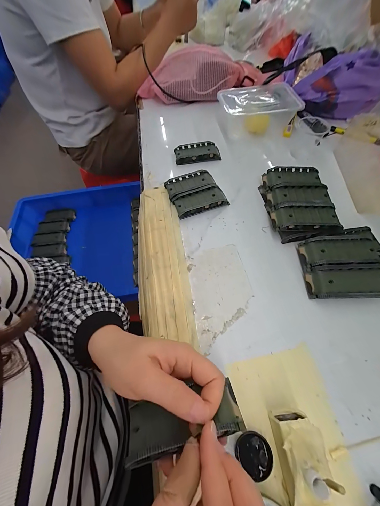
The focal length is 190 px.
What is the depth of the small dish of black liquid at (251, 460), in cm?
19.7
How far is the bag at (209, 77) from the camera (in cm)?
51.0
